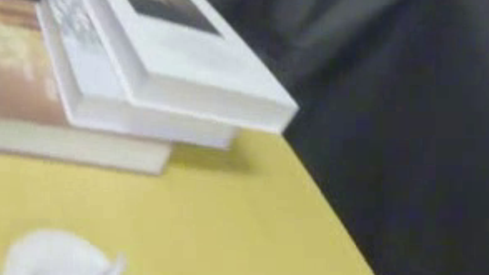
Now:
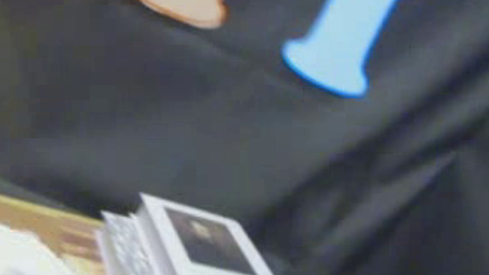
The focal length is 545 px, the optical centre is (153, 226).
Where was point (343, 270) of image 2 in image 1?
[331, 68]
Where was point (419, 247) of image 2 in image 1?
[417, 58]
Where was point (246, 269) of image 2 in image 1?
[208, 28]
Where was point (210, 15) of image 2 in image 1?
out of view
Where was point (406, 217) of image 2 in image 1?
[400, 25]
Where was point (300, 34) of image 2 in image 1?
out of view
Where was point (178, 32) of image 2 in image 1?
out of view
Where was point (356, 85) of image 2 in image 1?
out of view
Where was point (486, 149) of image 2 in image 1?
out of view
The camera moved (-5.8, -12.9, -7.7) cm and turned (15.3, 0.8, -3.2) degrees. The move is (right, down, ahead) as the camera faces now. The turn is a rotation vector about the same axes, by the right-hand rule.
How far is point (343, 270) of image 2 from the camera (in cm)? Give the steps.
Match in image 1: (331, 68)
Lens distortion: too large to triangulate
Depth by eye: about 104.2 cm
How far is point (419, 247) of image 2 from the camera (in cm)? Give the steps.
Match in image 1: (417, 58)
Lens distortion: too large to triangulate
Depth by eye: about 100.6 cm
